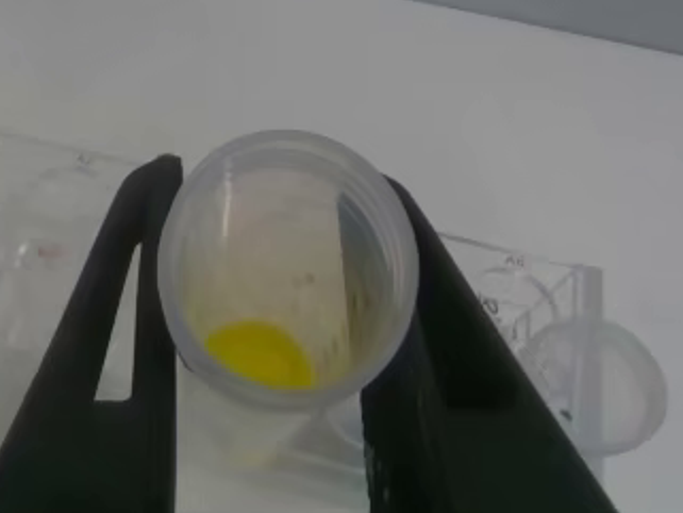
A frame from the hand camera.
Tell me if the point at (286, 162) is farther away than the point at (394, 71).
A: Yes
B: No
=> B
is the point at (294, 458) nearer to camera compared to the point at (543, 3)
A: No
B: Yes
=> B
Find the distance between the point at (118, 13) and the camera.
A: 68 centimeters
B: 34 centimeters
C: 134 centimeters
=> B
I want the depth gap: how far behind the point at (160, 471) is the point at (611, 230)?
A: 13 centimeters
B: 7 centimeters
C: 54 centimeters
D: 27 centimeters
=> D
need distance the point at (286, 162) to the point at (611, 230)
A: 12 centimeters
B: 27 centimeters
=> B
